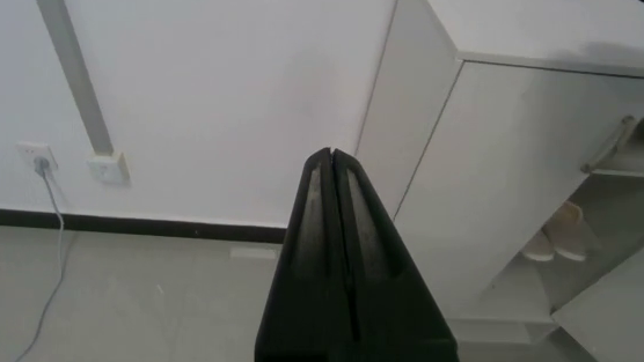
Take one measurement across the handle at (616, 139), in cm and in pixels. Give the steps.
Actual size ~ 9.5 cm
Opposite edges: (588, 173), (634, 119)
Size in the image = sqrt((634 - 588)**2 + (173 - 119)**2) = 71 px
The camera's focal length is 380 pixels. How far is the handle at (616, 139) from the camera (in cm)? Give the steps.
Depth = focal length * actual size / size in the image = 380 * 9.5 / 71 = 50.8 cm
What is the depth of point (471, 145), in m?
0.51
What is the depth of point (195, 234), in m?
1.21
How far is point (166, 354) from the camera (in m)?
0.99
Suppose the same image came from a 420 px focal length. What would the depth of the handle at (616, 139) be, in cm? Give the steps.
Depth = focal length * actual size / size in the image = 420 * 9.5 / 71 = 56.2 cm
